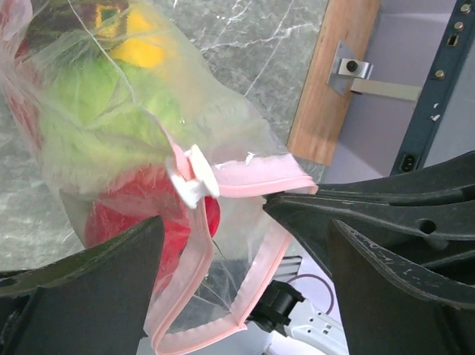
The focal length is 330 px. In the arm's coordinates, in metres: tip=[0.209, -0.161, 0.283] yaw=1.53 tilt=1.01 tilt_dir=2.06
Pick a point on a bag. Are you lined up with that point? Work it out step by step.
Bag: pixel (103, 133)
Where the gripper would land if it went straight down: (8, 124)
Error right in the image ≈ -0.011 m (as if seen from straight overhead; perspective puts the point's pixel right of the landing spot)
Error up in the image ≈ 0.029 m (as if seen from straight overhead; perspective puts the point's pixel below the landing spot)
Image right, in the arm's axes = (cos(yaw), sin(yaw)) = (cos(1.53), sin(1.53)) = (0.041, 0.999)
Image up, in the arm's axes = (-sin(yaw), cos(yaw)) = (-0.999, 0.041)
Move = error right * image right + error up * image up = -0.011 * (0.041, 0.999) + 0.029 * (-0.999, 0.041) = (-0.029, -0.010) m
Target = tip + move = (0.209, -0.161) + (-0.029, -0.010) = (0.180, -0.171) m
Length of the move = sqrt((-0.029)^2 + (-0.010)^2) = 0.031 m
Lined up (within 0.02 m)? 0.031 >= 0.02, so no
